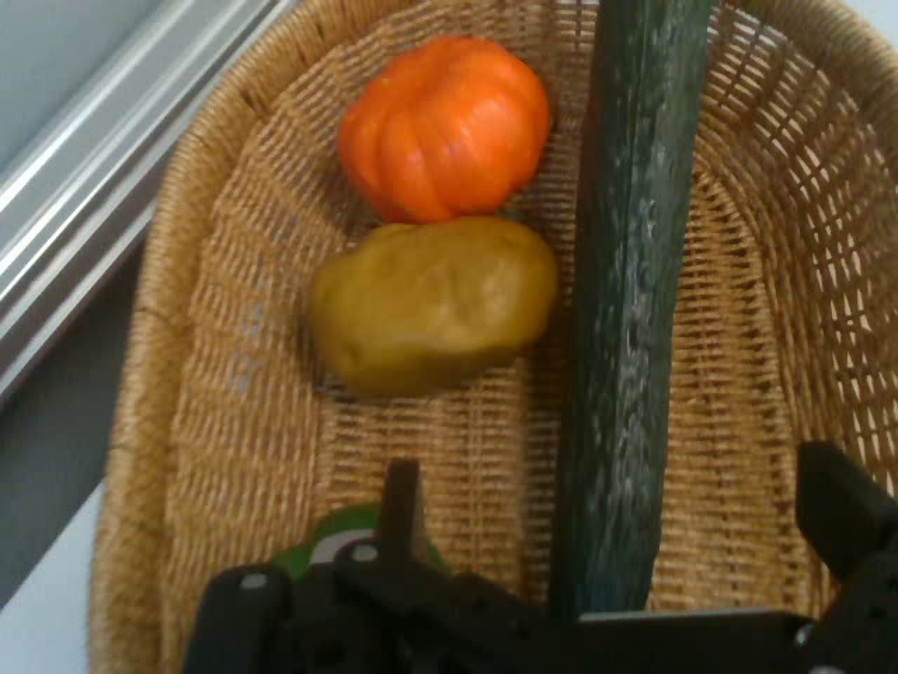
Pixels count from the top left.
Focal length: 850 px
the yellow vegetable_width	5.7 cm.
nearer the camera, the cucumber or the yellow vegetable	The cucumber.
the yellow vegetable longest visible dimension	8.8 cm.
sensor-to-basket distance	30.2 cm.
